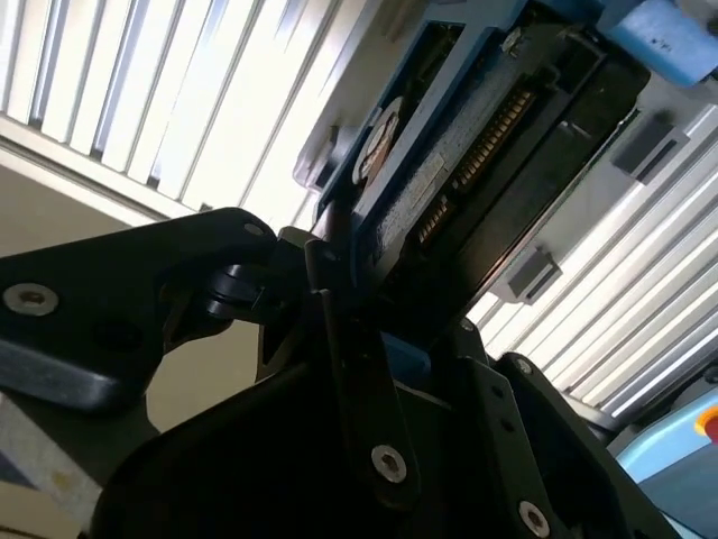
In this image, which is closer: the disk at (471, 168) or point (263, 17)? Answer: disk at (471, 168)
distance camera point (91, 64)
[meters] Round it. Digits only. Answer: 0.28
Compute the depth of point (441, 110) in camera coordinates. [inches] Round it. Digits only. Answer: 5
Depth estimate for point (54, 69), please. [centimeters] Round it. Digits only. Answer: 29
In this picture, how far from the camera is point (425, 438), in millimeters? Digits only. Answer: 85
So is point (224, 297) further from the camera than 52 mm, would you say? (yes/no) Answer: yes
